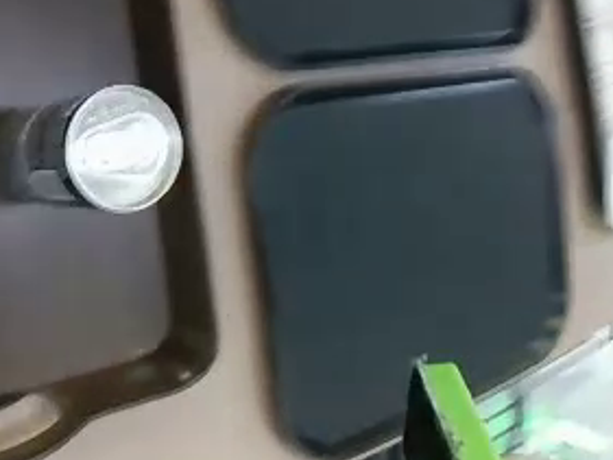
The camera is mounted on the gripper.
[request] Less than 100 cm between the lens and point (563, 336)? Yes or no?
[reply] yes
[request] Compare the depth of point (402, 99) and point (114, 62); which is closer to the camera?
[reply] point (114, 62)
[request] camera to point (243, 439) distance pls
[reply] ~51.5 cm
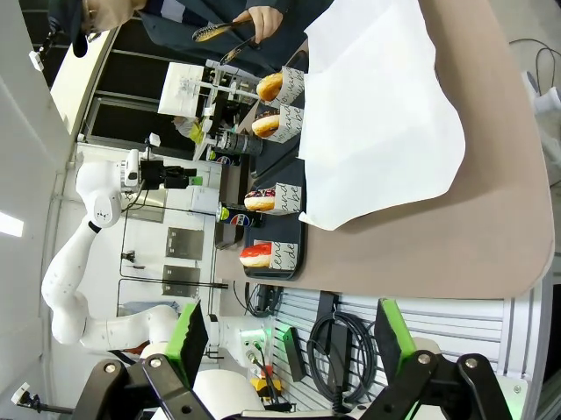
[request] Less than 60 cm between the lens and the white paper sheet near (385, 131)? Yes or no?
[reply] yes
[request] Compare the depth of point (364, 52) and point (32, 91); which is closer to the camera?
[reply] point (364, 52)
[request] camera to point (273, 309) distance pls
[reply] ~101.0 cm
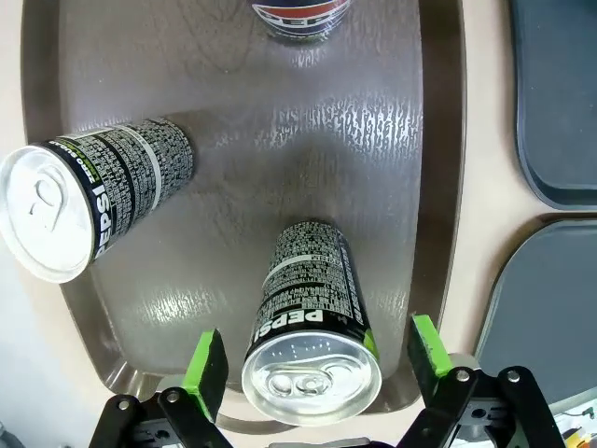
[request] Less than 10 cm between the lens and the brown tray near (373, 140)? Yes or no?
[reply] no
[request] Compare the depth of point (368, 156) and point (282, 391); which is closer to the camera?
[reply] point (282, 391)
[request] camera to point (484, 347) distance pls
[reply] ~25.7 cm
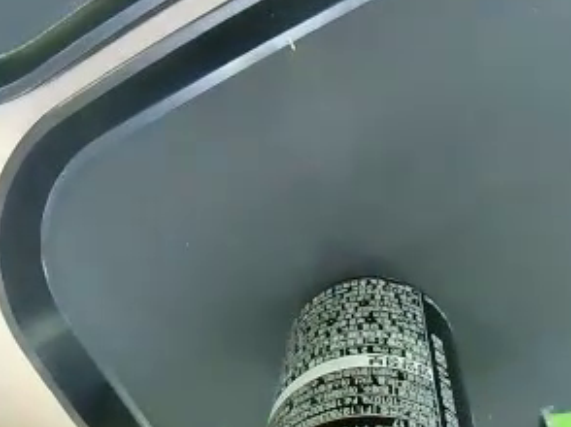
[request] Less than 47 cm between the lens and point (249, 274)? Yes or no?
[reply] yes
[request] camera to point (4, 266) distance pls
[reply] ~22.2 cm
